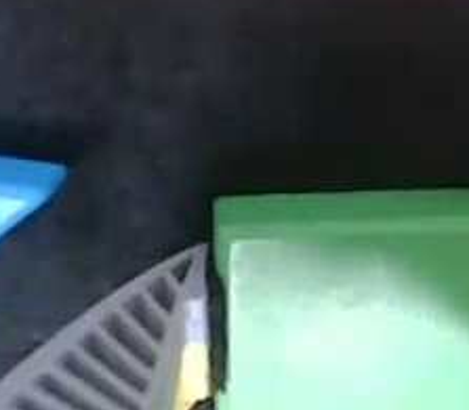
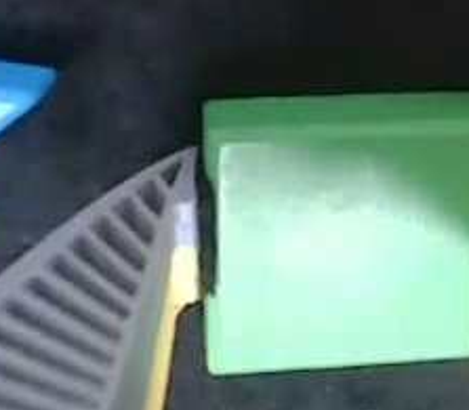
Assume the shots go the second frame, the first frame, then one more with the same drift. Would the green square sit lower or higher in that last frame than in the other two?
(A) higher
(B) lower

B

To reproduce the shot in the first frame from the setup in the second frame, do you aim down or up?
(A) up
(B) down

A

